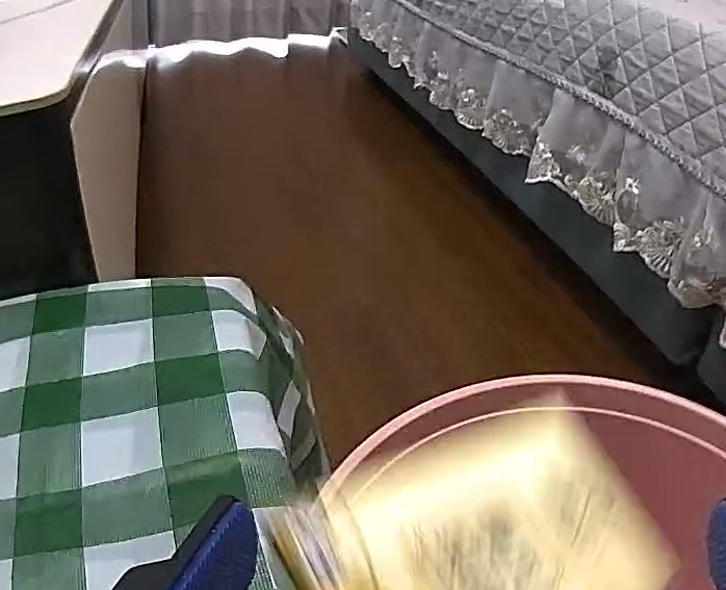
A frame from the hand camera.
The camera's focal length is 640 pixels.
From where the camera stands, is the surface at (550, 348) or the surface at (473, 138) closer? surface at (550, 348)
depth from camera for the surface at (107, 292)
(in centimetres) 30
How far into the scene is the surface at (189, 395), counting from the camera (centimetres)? 25
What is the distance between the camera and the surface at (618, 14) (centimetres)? 62
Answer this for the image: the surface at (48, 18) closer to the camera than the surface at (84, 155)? No
